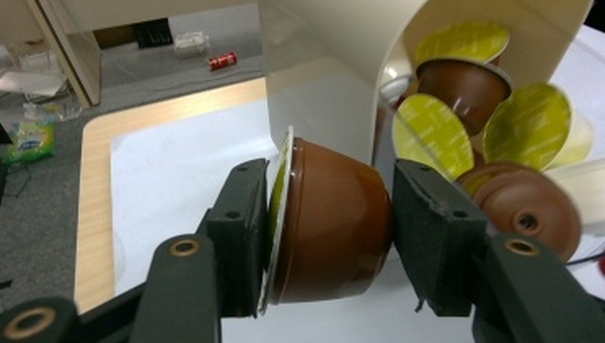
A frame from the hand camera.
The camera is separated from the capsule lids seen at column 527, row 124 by 7.3 inches.
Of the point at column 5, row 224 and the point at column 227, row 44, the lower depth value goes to the point at column 5, row 224.
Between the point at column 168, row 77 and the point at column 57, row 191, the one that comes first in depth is the point at column 57, row 191.
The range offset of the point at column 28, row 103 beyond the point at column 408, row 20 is 54.3 inches.
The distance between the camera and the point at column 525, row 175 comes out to 5.1 inches.
